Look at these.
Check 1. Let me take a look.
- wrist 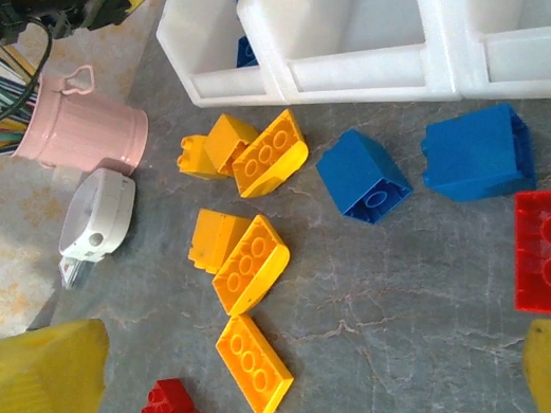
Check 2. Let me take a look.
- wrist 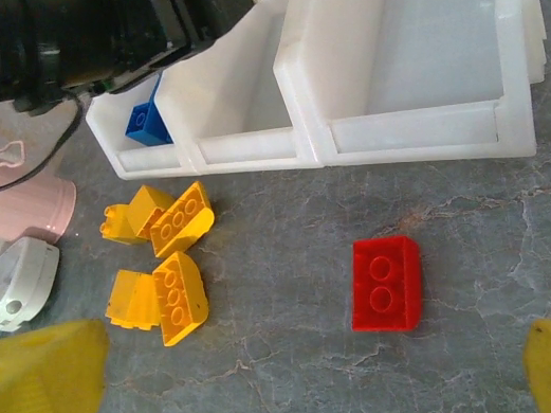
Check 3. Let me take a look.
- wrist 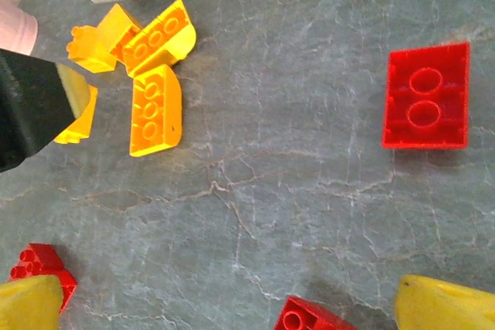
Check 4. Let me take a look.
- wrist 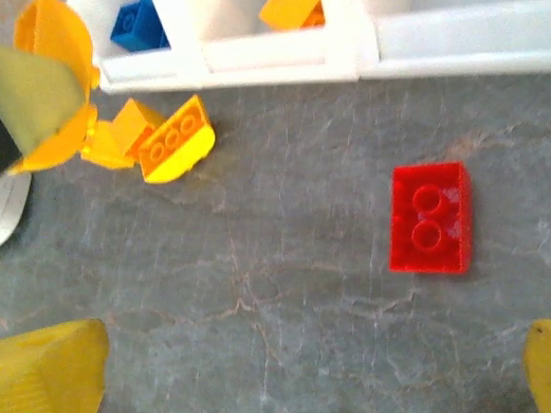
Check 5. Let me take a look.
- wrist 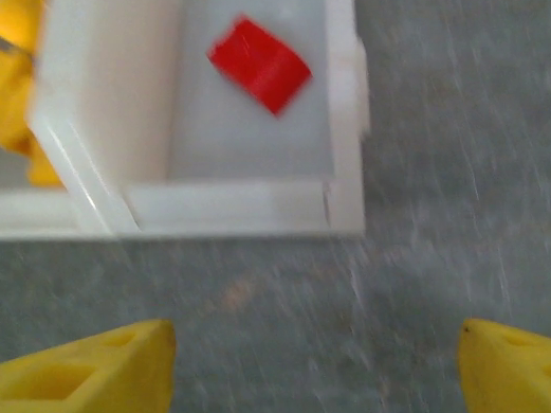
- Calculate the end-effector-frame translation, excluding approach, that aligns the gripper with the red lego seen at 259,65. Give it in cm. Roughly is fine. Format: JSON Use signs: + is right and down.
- {"right_cm": -3, "down_cm": -3}
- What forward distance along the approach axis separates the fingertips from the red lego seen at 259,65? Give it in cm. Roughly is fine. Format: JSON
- {"result_cm": 15}
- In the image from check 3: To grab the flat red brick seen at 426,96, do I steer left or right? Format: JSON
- {"result": "right"}
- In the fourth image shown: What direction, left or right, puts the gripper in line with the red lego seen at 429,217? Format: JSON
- {"result": "right"}
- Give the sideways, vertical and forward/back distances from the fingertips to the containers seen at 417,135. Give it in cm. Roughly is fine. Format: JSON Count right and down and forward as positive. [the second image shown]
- {"right_cm": 5, "down_cm": 0, "forward_cm": 14}
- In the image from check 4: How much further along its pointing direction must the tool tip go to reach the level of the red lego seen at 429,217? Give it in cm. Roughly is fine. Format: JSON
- {"result_cm": 9}
